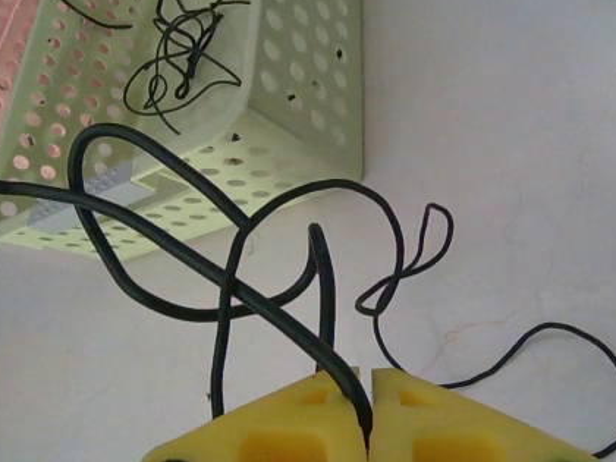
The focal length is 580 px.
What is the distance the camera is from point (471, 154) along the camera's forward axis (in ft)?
0.748

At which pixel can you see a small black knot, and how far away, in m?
(181, 53), 0.386 m

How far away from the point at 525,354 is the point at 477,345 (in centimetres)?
1.8

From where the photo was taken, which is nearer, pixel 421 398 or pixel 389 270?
pixel 421 398

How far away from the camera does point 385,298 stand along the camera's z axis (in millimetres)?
234

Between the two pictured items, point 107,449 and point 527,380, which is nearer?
point 527,380

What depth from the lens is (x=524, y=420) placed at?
0.186m

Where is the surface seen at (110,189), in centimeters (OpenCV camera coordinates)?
(-7.9, -1.7, 23.9)

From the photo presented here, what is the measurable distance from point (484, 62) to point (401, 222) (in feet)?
0.255

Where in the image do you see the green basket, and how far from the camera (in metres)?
(314, 31), 0.244 metres

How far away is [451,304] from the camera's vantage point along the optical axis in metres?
0.215

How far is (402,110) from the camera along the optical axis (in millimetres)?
259

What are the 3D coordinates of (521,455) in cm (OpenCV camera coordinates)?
(2.4, 2.6, 6.5)

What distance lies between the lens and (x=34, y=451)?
0.370 meters

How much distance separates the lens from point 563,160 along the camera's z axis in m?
0.201

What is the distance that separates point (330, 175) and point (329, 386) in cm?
17.3

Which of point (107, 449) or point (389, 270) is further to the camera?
point (107, 449)

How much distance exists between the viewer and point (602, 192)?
18.9 centimetres

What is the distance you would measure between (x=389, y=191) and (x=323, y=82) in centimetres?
5.5

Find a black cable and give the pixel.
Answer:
(321, 295)
